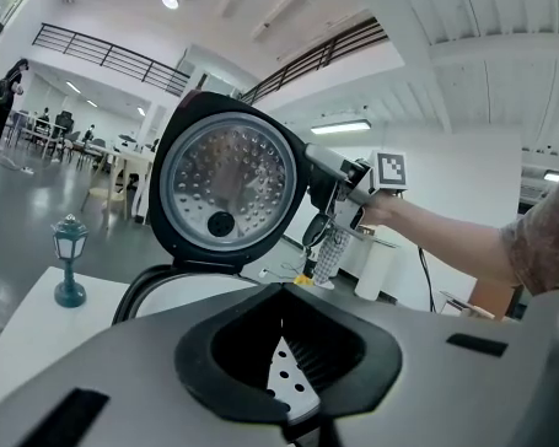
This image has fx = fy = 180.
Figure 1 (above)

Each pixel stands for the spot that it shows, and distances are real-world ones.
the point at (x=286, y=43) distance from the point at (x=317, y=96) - 517 centimeters
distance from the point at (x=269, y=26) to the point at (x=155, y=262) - 734 centimeters
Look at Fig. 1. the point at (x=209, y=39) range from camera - 421 centimeters
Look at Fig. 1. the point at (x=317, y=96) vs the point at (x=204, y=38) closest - the point at (x=317, y=96)
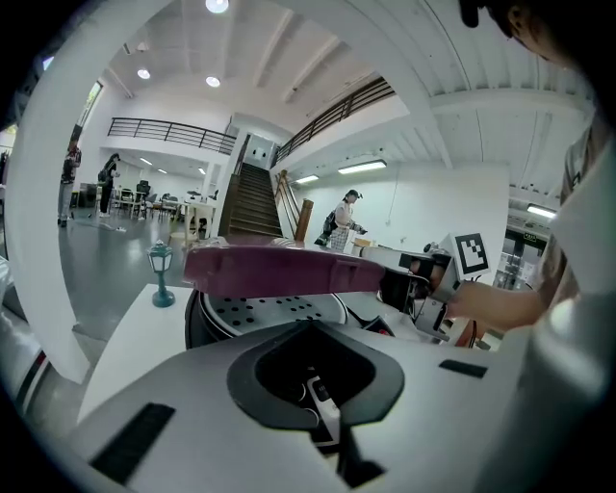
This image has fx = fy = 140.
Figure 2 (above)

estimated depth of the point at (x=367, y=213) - 296 centimeters
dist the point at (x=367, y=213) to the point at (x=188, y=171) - 742 centimeters
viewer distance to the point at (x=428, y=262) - 16 centimeters
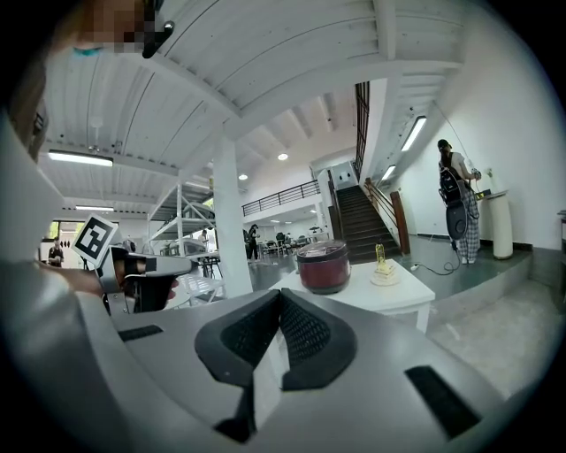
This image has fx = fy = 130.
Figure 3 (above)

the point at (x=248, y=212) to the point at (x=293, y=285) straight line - 847 centimeters
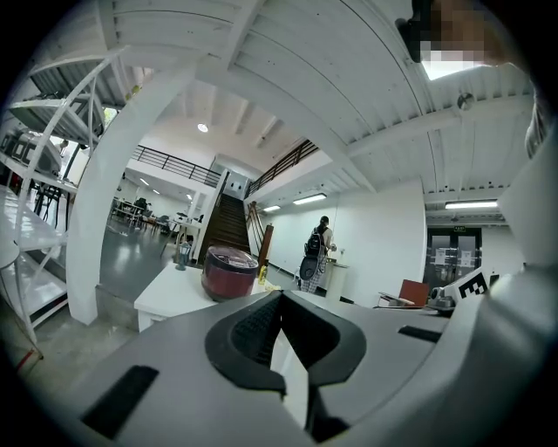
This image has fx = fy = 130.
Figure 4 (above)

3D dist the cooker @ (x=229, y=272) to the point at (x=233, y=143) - 817 centimeters
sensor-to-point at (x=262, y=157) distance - 746 centimeters
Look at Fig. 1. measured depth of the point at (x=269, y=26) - 408 centimeters
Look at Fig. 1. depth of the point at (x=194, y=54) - 461 centimeters
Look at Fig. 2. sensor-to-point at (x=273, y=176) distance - 495 centimeters
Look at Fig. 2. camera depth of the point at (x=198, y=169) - 505 centimeters
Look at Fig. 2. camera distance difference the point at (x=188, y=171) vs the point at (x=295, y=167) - 117 centimeters
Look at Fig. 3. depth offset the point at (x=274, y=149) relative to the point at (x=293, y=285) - 657 centimeters
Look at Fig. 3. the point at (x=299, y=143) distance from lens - 734 centimeters
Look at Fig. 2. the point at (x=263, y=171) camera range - 537 centimeters
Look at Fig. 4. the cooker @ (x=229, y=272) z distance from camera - 51 centimeters
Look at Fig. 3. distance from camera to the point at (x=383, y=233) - 286 centimeters
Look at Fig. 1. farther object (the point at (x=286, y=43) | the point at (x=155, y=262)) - the point at (x=286, y=43)
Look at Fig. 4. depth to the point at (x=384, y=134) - 127 centimeters
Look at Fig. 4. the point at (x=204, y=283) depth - 52 centimeters
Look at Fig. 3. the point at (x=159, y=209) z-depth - 175 centimeters
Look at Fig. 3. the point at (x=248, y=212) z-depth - 883 centimeters
